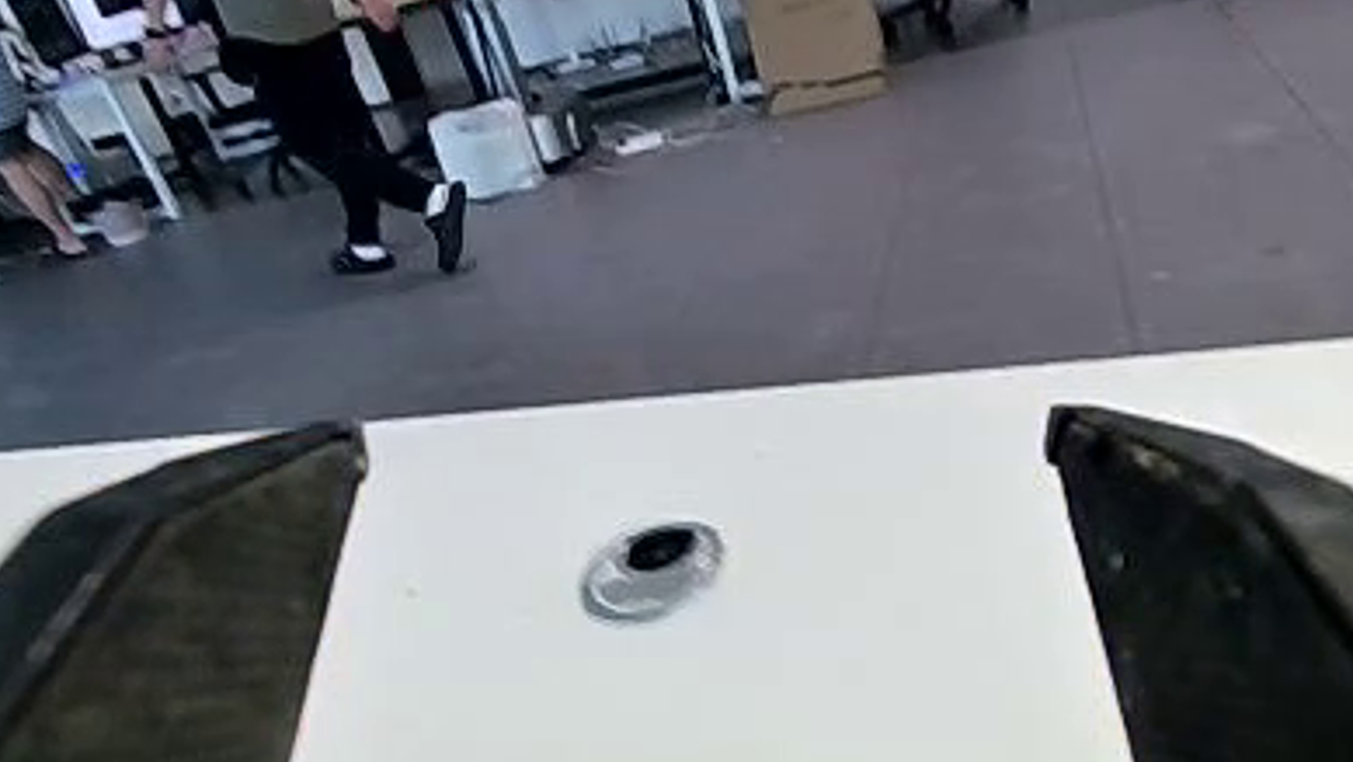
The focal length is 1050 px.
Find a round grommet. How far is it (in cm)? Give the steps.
Position in the image: (652, 568)
Edges: (582, 596), (721, 549)
Size in the image = sqrt((721 - 582)**2 + (596 - 549)**2) = 147 px
Real size ~ 5.1 cm
Depth = focal length * real size / size in the image = 1050 * 5.1 / 147 = 36.4 cm
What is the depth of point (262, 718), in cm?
7.9
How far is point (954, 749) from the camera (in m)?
0.275
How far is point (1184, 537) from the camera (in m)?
0.076
